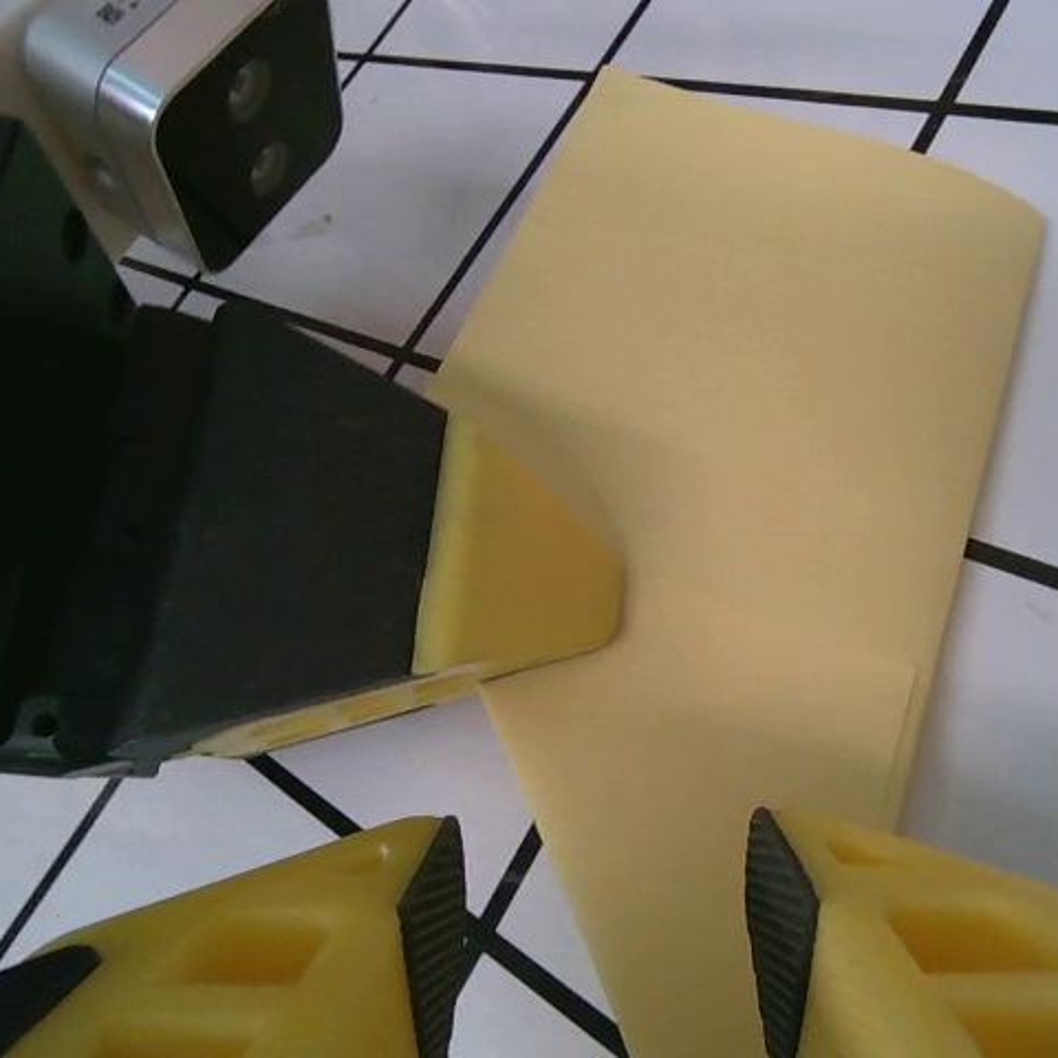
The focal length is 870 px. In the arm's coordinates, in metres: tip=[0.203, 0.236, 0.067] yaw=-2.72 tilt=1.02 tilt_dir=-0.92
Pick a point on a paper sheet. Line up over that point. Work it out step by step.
Paper sheet: at (743, 329)
Where the gripper would land: (733, 916)
Error right in the picture ≈ 0.015 m
Error up in the picture ≈ 0.114 m
Picture right, in the arm's axes = (cos(yaw), sin(yaw)) = (cos(-2.72), sin(-2.72)) = (-0.912, -0.409)
Picture up, in the arm's axes = (-sin(yaw), cos(yaw)) = (0.409, -0.912)
Move = error right × picture right + error up × picture up = 0.015 × (-0.912, -0.409) + 0.114 × (0.409, -0.912) = (0.033, -0.110) m
Target = tip + move = (0.203, 0.236) + (0.033, -0.110) = (0.236, 0.126) m
Length of the move = √(0.033² + (-0.110)²) = 0.115 m
Lined up before moving (within 0.02 m)? 0.115 ≥ 0.02, so no
